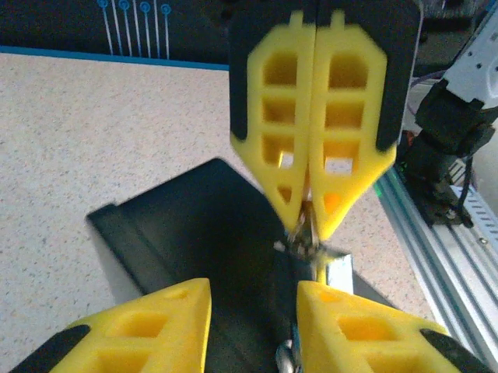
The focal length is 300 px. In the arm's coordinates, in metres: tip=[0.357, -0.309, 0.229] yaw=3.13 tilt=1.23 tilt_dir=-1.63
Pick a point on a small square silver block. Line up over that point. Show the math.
Small square silver block: at (335, 273)
Where the gripper would land: (241, 335)
Gap right in the image ≈ 0.027 m
Gap up in the image ≈ 0.008 m
Image right, in the arm's axes = (cos(yaw), sin(yaw)) = (cos(3.13), sin(3.13)) = (-1.000, 0.012)
Image up, in the arm's axes = (-sin(yaw), cos(yaw)) = (-0.012, -1.000)
Move = gap right × image right + gap up × image up = 0.027 × (-1.000, 0.012) + 0.008 × (-0.012, -1.000) = (-0.027, -0.008) m
New position = tip + move = (0.357, -0.309) + (-0.027, -0.008) = (0.330, -0.317) m
Length of the move = √((-0.027)² + (-0.008)²) = 0.028 m
Already lined up (within 0.02 m)? 0.028 ≥ 0.02, so no
